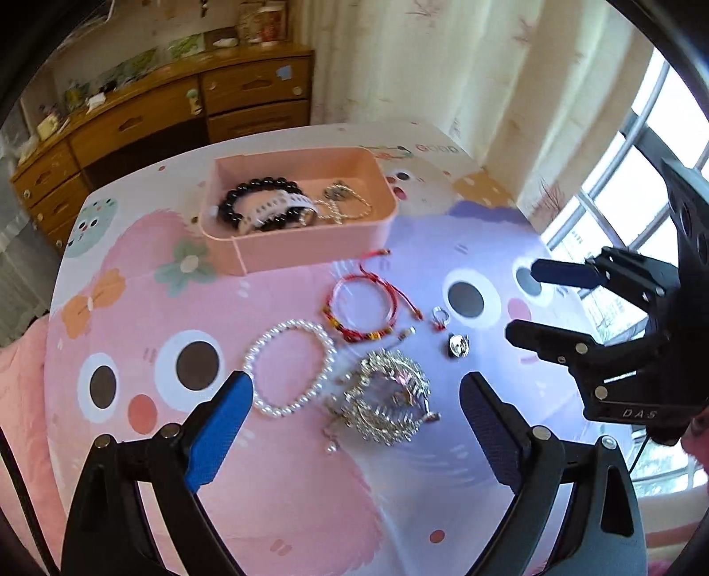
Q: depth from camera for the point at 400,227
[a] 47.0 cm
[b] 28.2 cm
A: [b]
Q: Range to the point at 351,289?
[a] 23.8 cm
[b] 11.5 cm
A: [a]
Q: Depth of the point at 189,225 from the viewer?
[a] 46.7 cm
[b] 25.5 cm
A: [b]
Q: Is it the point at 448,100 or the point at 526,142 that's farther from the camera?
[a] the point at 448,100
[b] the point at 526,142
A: [a]
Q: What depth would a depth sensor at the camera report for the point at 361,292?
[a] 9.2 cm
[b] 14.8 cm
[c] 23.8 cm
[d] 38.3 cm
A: [c]
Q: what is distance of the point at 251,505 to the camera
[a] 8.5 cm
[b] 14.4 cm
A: [b]
